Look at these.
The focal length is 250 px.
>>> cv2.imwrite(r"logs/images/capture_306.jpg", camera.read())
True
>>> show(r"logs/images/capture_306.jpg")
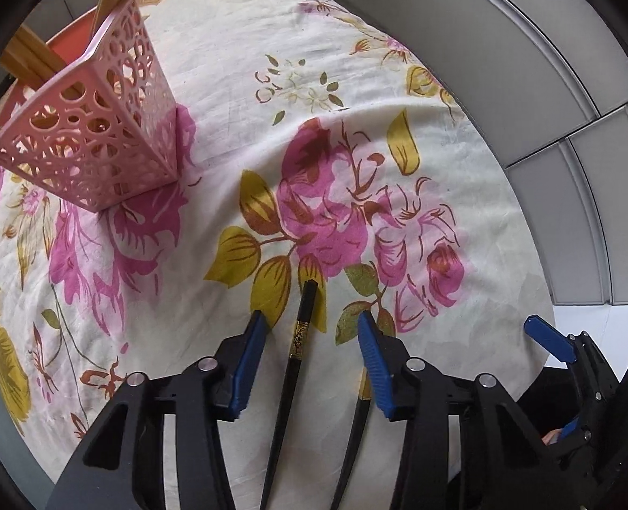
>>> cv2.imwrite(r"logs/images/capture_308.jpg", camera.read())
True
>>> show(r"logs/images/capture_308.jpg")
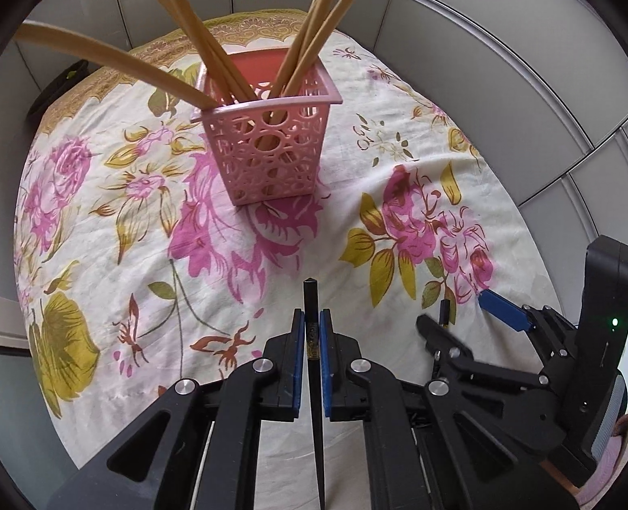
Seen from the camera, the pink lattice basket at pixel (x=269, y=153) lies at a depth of 146 mm.
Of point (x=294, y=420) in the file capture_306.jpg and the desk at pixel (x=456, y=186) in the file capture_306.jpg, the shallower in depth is point (x=294, y=420) in the file capture_306.jpg.
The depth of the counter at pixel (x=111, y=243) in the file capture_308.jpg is 172 mm.
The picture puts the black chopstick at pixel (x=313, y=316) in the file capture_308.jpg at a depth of 115 mm.
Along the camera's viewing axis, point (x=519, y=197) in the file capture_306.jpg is 471 mm out.
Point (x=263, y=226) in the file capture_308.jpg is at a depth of 193 mm.
